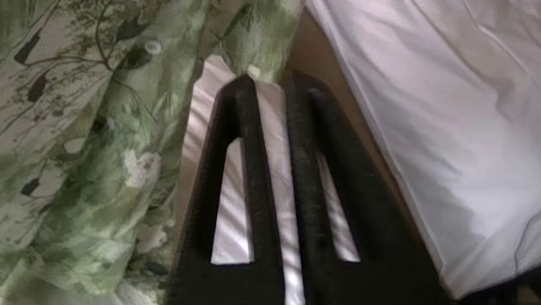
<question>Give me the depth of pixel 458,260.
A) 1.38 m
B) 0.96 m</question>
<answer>A)</answer>
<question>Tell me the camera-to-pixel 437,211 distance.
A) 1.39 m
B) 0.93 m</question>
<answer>A)</answer>
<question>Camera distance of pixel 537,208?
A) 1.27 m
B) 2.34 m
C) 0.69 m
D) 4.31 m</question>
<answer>A)</answer>
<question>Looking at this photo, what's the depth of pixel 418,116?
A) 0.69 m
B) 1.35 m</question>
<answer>B)</answer>
